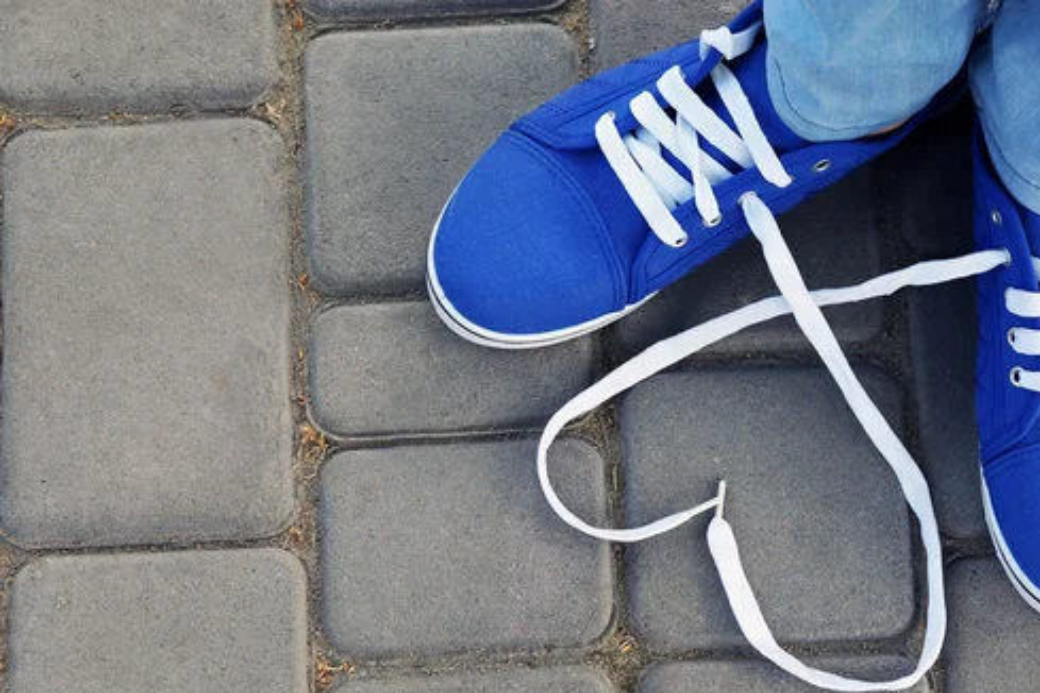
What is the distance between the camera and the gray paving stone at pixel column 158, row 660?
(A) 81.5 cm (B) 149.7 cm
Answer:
A
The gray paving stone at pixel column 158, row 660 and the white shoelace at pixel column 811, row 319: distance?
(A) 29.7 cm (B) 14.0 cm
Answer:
A
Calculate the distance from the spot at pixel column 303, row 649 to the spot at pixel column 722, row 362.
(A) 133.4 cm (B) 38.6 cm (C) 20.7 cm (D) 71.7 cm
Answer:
C
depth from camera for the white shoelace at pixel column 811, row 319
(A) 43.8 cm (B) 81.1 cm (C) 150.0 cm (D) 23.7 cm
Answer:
B
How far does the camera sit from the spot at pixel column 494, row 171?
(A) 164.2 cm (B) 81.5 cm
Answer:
B
